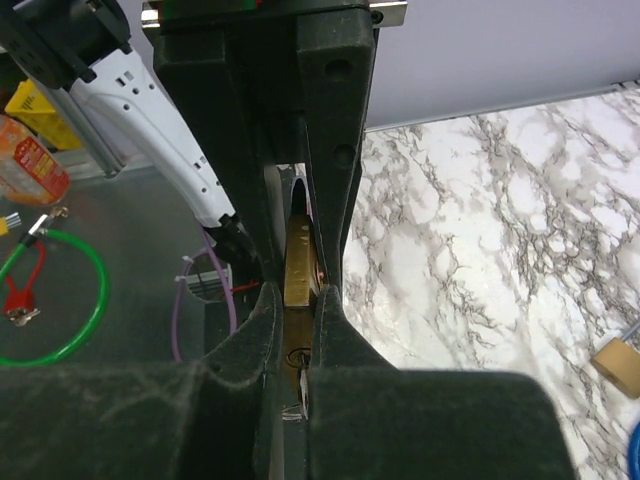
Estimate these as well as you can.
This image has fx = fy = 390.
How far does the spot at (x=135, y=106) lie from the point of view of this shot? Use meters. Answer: It's 0.375 m away.
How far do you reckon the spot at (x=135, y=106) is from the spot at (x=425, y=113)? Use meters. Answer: That's roughly 0.557 m.
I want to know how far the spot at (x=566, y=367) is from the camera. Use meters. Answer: It's about 0.474 m away.
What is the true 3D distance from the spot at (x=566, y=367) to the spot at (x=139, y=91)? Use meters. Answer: Close to 0.569 m.
